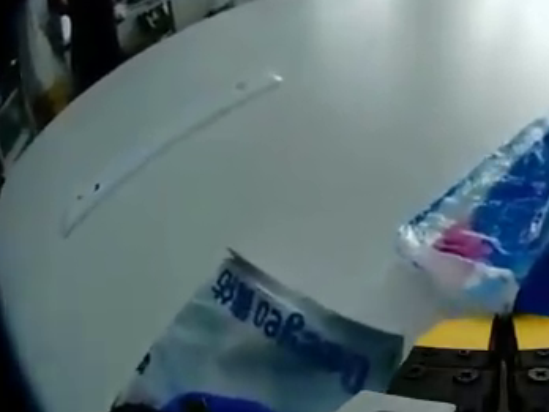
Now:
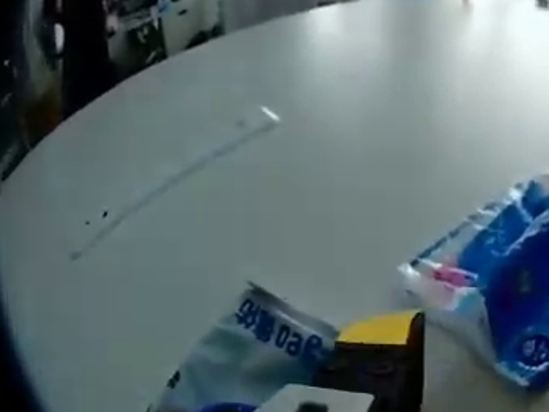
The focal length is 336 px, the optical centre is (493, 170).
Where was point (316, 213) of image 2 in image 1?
[312, 175]
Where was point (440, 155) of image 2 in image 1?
[454, 112]
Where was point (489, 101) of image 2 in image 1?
[508, 60]
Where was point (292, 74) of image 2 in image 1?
[298, 39]
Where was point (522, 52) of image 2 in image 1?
[542, 16]
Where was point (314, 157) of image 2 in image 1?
[315, 116]
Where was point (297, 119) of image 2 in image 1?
[299, 83]
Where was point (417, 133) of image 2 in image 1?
[429, 90]
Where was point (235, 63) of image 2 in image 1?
[241, 33]
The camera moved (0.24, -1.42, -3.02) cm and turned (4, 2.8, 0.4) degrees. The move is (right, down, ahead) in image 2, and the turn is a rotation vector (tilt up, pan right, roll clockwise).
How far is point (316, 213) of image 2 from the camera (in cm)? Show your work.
In image 1: (312, 175)
Lens distortion: too large to triangulate
Estimated depth: about 21.9 cm
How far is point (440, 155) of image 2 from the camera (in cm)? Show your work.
In image 1: (454, 112)
Lens distortion: small
With the camera's turn undone = (454, 112) rotated by (-4, -2.8, -0.4) degrees = (437, 136)
Parallax in y = 136 - 155 = -19 px
Pixels from centre = 136 - 170 = -34 px
Depth = (focal length * move down - pixels from centre * move ahead) / parallax = (336 * (-1.42) - (-34) * (-3.02)) / (-19) = (-477.12 - 102.68) / (-19) = -579.8 / (-19) = 30.5 cm
